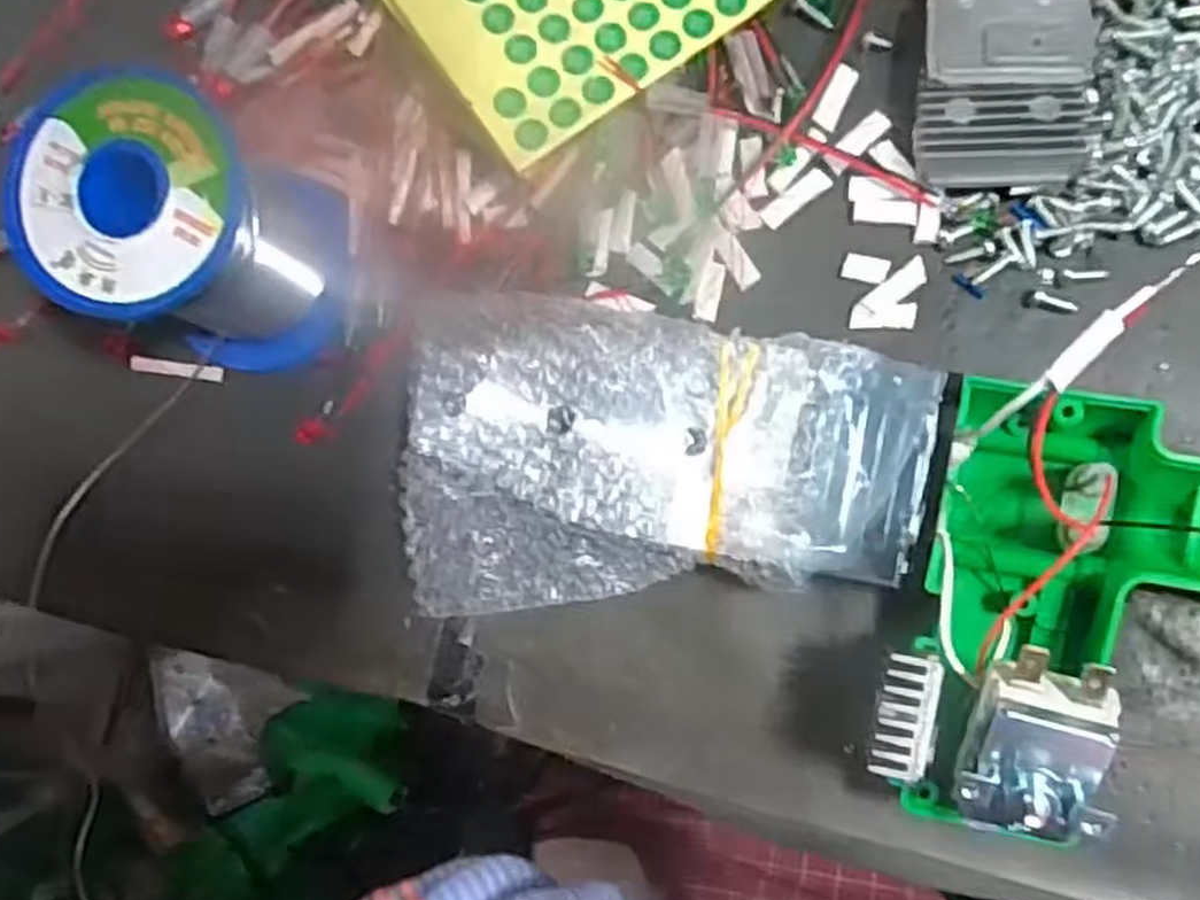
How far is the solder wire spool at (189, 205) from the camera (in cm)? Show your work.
Edges: (1, 220), (351, 220)
Actual size ≈ 10.2 cm
Apparent size = 351 - 1 = 350 px
Focal length ≈ 890 px
Depth = focal length · actual size / apparent size = 890 · 10.2 / 350 = 25.9 cm
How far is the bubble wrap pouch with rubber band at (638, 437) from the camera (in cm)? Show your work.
Edges: (399, 458), (935, 454)
Actual size ≈ 15.3 cm
Apparent size = √((935 - 399)² + (458 - 454)²) = 536 px
Depth = focal length · actual size / apparent size = 890 · 15.3 / 536 = 25.4 cm
